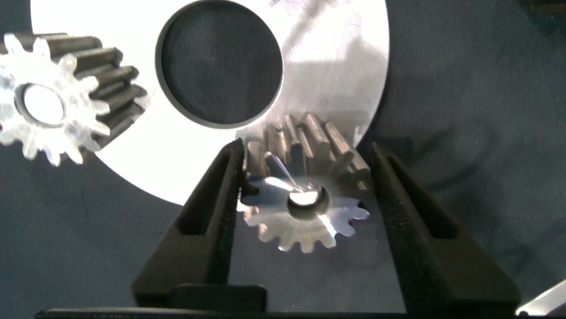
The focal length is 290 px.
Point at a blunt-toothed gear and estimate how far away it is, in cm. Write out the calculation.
Location: (69, 109)
Edges: (72, 36), (72, 160)
Size in pixels = 160 - 36 = 124 px
Physical size ~ 4.1 cm
Distance = focal length * physical size / size in pixels = 290 * 4.1 / 124 = 9.6 cm
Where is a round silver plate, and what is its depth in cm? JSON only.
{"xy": [331, 32], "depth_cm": 11.6}
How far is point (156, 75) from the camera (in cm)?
11.5
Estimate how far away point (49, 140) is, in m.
0.096
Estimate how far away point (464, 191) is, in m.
0.162
